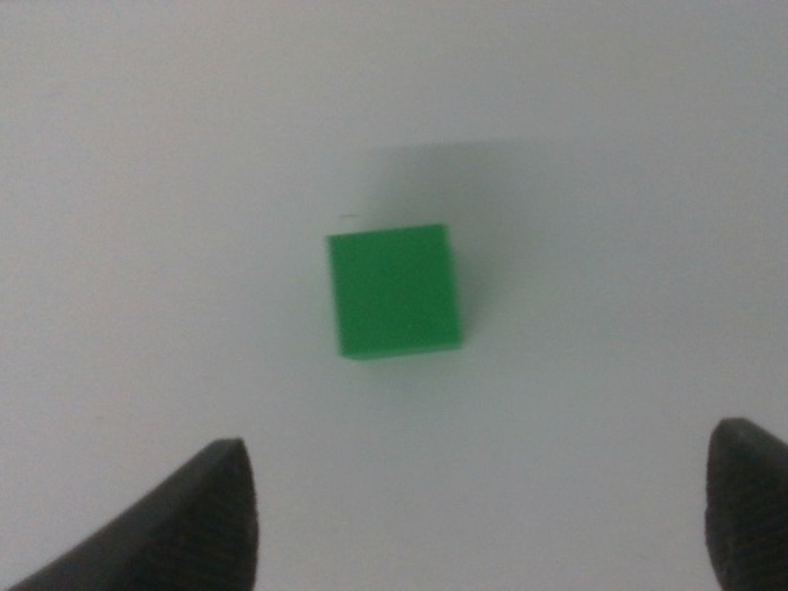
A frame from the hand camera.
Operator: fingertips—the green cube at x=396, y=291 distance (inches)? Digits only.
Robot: 7.0
